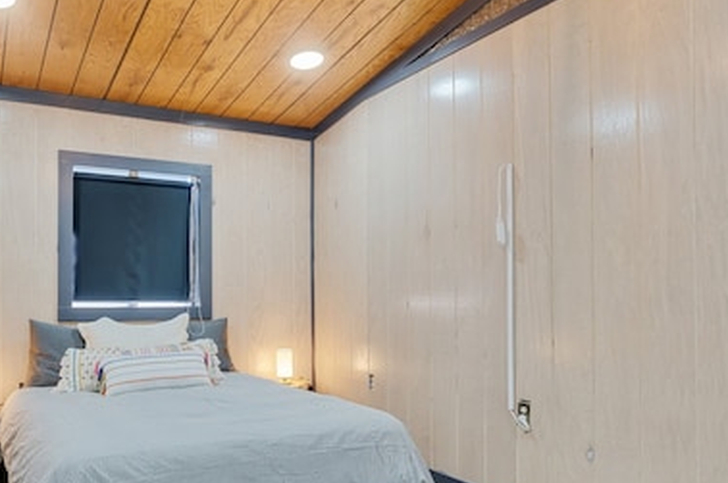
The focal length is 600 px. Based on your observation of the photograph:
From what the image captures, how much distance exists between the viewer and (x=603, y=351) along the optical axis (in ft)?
8.83

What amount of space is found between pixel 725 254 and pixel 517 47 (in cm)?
141

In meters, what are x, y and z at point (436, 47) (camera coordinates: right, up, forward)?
(0.39, 1.11, 3.66)

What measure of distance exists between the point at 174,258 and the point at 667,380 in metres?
3.07

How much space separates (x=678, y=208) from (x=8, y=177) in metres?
3.59

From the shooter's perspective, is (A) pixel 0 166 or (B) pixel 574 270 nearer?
(B) pixel 574 270

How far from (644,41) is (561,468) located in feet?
6.05

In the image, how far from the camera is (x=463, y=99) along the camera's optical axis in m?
3.45

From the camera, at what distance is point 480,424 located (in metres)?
3.19

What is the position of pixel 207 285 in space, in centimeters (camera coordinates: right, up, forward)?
(-114, -32, 421)

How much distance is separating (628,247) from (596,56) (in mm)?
840

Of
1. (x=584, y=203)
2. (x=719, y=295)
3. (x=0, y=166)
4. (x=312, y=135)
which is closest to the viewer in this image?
(x=719, y=295)

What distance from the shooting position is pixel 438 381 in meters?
3.48

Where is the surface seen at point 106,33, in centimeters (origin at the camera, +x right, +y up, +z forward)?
(-140, 112, 319)

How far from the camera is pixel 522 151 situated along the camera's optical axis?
3107 mm

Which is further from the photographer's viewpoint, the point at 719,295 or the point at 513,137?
the point at 513,137

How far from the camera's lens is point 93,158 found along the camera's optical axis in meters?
3.87

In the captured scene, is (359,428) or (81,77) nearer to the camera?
(359,428)

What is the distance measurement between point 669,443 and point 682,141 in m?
1.15

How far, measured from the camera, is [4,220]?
139 inches

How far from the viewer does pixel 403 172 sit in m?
3.86

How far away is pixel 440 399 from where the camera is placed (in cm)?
346

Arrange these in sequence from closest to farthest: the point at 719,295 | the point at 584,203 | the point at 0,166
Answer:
the point at 719,295 → the point at 584,203 → the point at 0,166
